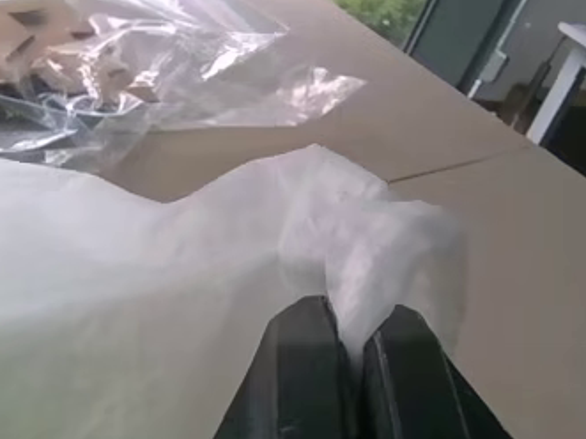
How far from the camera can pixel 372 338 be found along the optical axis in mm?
78

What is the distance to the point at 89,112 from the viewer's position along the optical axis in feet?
0.975

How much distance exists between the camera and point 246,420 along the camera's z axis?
0.068 metres

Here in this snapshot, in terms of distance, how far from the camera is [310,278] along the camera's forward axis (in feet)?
0.305

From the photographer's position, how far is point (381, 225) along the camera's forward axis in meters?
0.094

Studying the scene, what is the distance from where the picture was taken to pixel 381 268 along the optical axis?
8.7cm

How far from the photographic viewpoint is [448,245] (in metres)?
0.098

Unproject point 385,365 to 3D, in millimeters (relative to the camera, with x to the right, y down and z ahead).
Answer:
(10, 15, 72)

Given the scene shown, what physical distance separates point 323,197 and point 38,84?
216 mm

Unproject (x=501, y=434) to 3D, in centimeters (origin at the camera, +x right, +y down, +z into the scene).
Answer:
(2.0, 2.1, 6.6)

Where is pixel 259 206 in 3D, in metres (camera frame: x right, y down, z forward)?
(-0.005, -0.002, 0.113)

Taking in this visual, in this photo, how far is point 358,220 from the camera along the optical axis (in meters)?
0.097

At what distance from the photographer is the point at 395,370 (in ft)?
0.234
